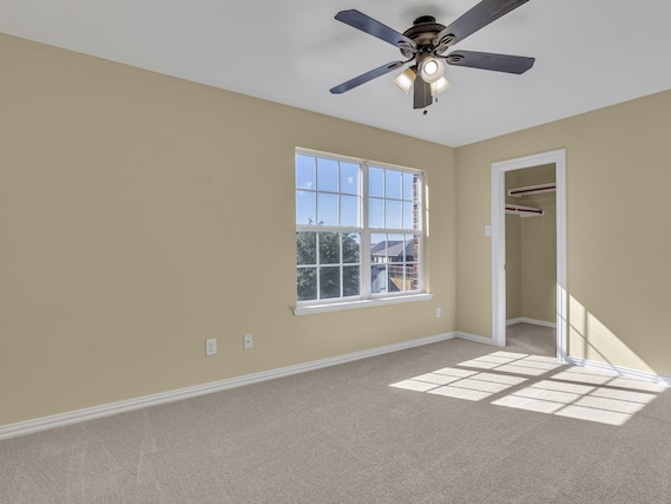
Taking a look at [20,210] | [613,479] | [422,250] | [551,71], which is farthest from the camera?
[422,250]

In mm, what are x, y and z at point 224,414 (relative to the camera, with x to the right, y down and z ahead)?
(-786, 1157, 2696)

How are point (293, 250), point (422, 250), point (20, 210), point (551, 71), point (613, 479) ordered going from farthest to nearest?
point (422, 250) > point (293, 250) > point (551, 71) > point (20, 210) > point (613, 479)

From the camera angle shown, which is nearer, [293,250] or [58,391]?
[58,391]

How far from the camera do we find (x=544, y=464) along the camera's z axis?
204 cm

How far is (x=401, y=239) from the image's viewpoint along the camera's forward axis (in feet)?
14.9

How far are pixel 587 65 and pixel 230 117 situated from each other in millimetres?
2793

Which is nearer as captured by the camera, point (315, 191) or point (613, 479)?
point (613, 479)

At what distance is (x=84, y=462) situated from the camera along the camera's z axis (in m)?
2.11

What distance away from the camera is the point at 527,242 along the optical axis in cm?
584

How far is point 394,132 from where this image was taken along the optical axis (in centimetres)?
433

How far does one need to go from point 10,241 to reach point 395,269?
348 centimetres

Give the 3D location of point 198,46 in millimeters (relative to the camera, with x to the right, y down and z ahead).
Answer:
(-910, -1367, 2530)

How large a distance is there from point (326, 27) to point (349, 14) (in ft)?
2.13

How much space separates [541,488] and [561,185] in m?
3.06

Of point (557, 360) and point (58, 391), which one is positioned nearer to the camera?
point (58, 391)

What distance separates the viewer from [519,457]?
2.11 metres

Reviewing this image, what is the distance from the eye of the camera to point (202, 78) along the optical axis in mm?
2994

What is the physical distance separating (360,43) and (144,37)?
4.53ft

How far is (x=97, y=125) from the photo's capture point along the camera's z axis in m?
2.67

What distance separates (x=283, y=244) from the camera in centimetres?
351

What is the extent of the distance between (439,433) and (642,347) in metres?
2.32

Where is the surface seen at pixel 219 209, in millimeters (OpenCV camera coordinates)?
(-960, -353, 3159)
